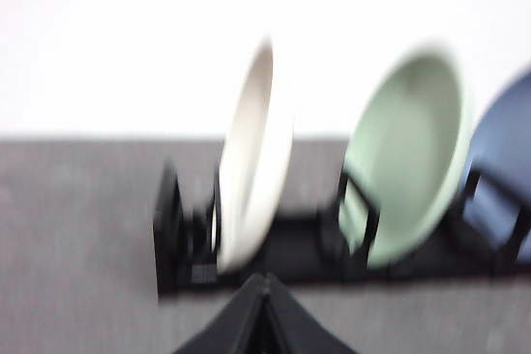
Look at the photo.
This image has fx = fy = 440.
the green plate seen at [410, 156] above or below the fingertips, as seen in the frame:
above
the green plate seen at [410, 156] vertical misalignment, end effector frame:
4 centimeters down
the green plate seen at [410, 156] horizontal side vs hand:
right
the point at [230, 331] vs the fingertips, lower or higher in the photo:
lower
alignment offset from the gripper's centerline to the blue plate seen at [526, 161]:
28 centimeters right and 6 centimeters down
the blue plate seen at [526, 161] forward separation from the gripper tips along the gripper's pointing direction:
34 centimeters
